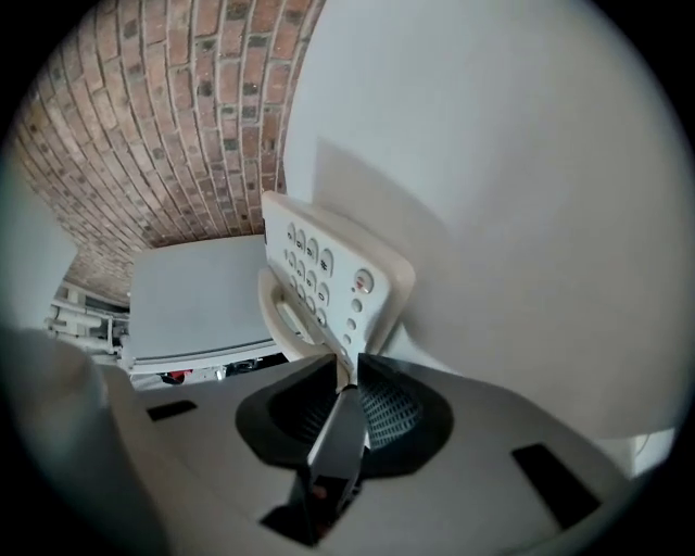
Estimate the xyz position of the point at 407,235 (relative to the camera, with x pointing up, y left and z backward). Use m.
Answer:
(0.025, -0.035, -0.092)

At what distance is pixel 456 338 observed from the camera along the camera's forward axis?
0.235ft

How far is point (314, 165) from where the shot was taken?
0.681 feet

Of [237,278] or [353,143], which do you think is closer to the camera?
[353,143]

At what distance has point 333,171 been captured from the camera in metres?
0.160

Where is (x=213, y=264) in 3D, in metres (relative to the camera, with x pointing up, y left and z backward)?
(0.054, 0.570, -0.582)

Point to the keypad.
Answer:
[315, 270]

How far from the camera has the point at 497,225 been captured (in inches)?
1.95

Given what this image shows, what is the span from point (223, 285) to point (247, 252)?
0.572 feet

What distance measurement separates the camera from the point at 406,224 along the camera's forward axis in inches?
3.59

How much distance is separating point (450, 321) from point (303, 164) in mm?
314

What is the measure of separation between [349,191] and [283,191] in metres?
0.583

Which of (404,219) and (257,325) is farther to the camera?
(257,325)

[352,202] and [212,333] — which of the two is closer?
[352,202]

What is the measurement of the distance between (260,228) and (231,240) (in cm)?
16.4

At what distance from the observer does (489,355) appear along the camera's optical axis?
0.056 m

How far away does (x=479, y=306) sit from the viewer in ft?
0.198

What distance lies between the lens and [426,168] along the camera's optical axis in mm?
72
